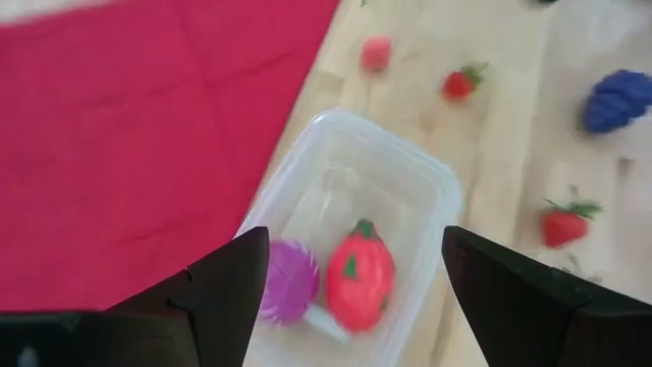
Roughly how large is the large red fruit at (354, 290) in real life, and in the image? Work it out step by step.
Real span: about 6.2 cm
Edge pixels: (339, 323), (380, 239)
Apparent span = sqrt((380 - 339)^2 + (323 - 239)^2) = 93 px
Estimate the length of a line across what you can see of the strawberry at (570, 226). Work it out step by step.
Real span: about 3.1 cm
Edge pixels: (570, 241), (571, 203)
Apparent span = sqrt((571 - 570)^2 + (241 - 203)^2) = 38 px
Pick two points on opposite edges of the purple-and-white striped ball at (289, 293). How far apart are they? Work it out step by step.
Real span: about 5.3 cm
Edge pixels: (284, 324), (298, 243)
Apparent span = sqrt((298 - 284)^2 + (324 - 243)^2) = 82 px
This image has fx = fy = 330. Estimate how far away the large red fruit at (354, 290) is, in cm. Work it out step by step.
Depth = focal length * real span / apparent span = 330 * 6.2 / 93 = 22.0 cm
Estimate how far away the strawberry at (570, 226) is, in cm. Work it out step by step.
Depth = focal length * real span / apparent span = 330 * 3.1 / 38 = 26.9 cm
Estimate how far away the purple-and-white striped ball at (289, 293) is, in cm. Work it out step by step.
Depth = focal length * real span / apparent span = 330 * 5.3 / 82 = 21.3 cm
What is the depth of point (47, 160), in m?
0.250
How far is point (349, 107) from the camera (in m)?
0.303
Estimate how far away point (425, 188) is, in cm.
28.9
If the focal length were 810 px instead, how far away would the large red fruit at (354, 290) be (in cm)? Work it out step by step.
Depth = focal length * real span / apparent span = 810 * 6.2 / 93 = 54.0 cm
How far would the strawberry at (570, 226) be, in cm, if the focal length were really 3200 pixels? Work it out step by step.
Depth = focal length * real span / apparent span = 3200 * 3.1 / 38 = 261.1 cm
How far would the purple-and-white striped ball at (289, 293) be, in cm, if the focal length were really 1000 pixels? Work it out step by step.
Depth = focal length * real span / apparent span = 1000 * 5.3 / 82 = 64.6 cm
